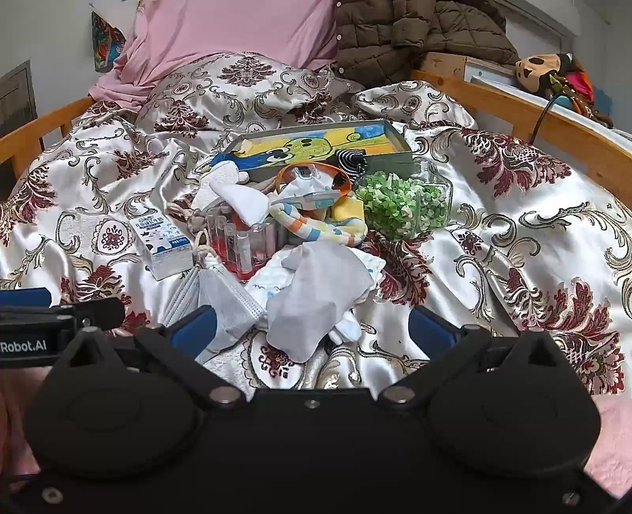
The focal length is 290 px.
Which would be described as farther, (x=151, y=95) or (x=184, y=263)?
(x=151, y=95)

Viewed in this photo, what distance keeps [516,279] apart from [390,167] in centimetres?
27.6

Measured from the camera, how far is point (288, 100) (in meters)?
0.781

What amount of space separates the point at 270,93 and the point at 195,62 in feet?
1.425

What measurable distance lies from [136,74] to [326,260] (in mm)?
1118

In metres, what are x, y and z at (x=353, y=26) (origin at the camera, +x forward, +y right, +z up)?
(0.762, 0.119, 0.700)

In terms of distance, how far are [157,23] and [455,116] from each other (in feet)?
3.845

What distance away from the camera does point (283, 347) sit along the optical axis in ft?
0.748

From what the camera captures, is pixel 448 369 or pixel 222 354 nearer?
pixel 448 369

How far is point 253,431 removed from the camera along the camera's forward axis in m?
0.045

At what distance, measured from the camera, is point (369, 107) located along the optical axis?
0.746m

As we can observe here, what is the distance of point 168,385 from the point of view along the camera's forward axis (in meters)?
0.053

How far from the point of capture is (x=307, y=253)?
0.848ft

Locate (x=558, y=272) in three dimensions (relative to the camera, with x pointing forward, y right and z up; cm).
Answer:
(23.3, 25.9, -3.3)

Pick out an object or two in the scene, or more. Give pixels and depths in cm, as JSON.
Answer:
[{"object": "grey cloth", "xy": [316, 301], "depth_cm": 22.9}, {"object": "folded mask", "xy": [225, 305], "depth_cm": 24.9}, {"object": "bedspread", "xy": [513, 246], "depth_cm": 30.2}]

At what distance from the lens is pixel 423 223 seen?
1.213ft

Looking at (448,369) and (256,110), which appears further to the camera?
(256,110)

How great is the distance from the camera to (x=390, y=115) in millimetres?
690
